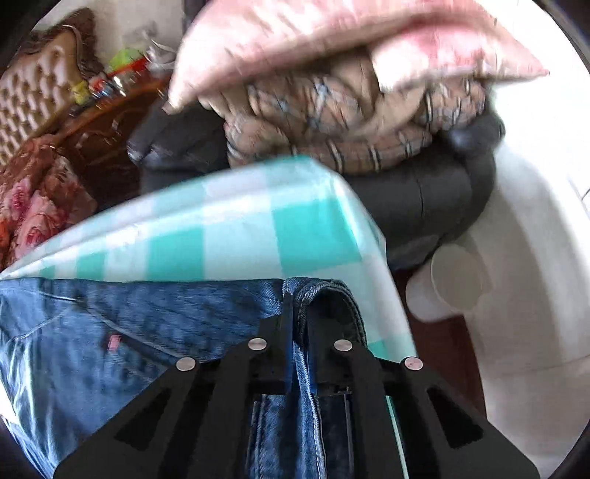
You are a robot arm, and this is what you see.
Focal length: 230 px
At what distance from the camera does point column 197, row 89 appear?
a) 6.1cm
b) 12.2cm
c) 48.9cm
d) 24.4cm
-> d
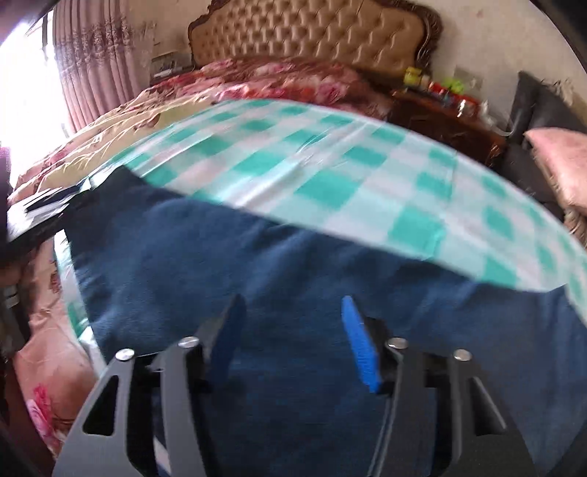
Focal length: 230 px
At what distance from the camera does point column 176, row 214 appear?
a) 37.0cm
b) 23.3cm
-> b
